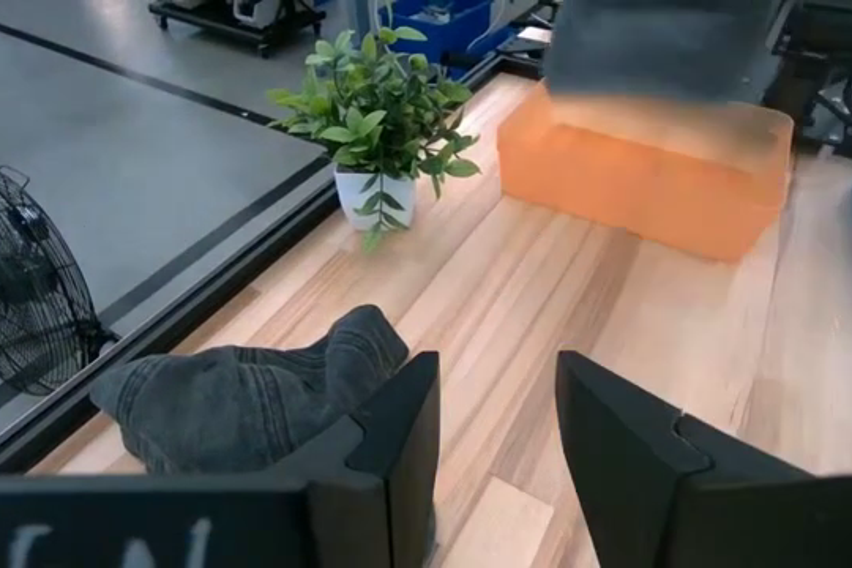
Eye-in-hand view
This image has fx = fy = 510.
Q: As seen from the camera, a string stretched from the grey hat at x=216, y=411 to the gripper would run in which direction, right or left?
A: Right
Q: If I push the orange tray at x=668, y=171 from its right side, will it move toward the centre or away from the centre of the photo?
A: Toward the centre
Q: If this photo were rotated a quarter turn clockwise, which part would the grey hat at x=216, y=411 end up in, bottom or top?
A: Top
